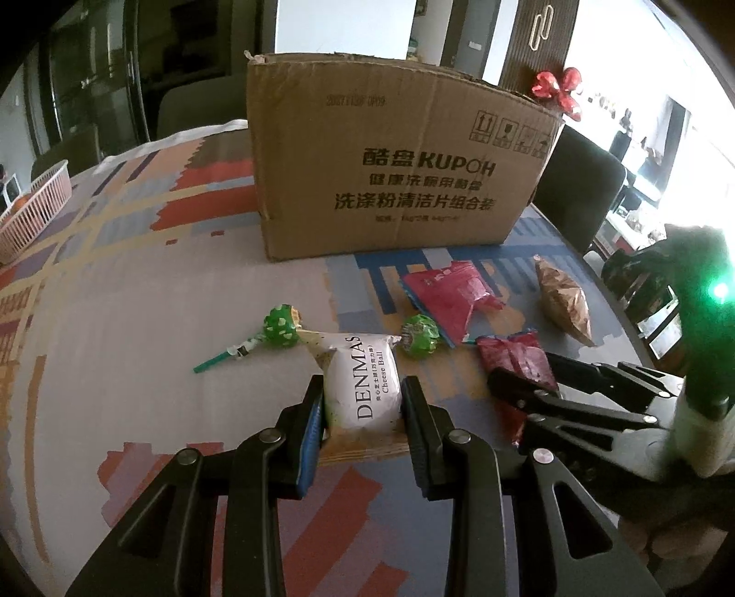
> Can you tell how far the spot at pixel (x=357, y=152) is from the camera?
6.0 in
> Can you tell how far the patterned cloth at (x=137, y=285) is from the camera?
7.4 in
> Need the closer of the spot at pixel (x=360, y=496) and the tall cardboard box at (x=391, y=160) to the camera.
the spot at pixel (x=360, y=496)
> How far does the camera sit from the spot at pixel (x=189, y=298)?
7.3 in
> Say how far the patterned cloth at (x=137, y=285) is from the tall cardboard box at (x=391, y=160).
9.0 in
